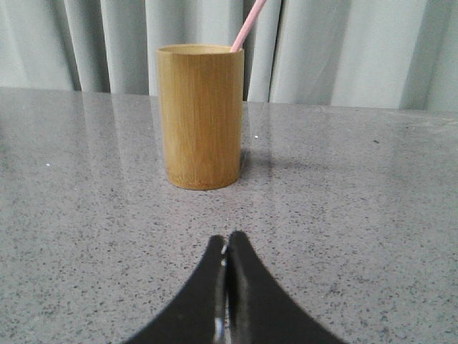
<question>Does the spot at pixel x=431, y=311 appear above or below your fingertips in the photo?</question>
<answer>Below.</answer>
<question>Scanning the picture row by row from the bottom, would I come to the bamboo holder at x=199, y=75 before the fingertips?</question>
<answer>No.</answer>
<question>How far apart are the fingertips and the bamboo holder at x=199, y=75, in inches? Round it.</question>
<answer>8 inches.</answer>
